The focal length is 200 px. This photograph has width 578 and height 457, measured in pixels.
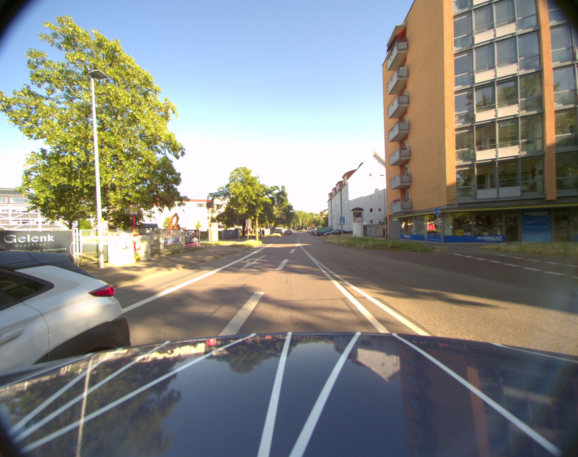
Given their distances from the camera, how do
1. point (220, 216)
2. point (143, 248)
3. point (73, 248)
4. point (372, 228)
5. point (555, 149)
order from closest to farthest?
point (73, 248)
point (143, 248)
point (555, 149)
point (372, 228)
point (220, 216)

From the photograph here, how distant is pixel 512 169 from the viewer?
14872 mm

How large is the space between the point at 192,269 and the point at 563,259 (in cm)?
1783

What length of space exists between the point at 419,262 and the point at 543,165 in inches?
486

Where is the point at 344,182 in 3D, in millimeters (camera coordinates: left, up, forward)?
(-13988, 12351, 52177)

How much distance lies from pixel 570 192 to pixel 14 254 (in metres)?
27.8

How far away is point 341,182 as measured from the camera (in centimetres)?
5854

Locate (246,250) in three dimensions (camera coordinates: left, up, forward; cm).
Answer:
(399, -185, 1871)

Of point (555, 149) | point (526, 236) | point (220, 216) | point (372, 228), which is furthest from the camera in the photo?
point (220, 216)

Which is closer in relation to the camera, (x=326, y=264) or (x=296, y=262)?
(x=326, y=264)

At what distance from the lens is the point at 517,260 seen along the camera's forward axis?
9.50 meters

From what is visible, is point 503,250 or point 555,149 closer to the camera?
point 503,250

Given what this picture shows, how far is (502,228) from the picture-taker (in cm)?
1504

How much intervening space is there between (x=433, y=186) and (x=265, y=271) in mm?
17184

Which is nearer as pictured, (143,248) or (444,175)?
(143,248)

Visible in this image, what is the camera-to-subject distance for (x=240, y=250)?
18.8 meters

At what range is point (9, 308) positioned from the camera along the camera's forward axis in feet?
4.28

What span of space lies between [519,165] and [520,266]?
988cm

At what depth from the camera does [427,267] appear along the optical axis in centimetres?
869

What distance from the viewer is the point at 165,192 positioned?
1404 centimetres

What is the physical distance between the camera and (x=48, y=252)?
7.64 m

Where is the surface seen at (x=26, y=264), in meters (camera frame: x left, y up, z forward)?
(9.19, -1.16, 7.06)

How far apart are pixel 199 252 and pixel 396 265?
45.2 feet
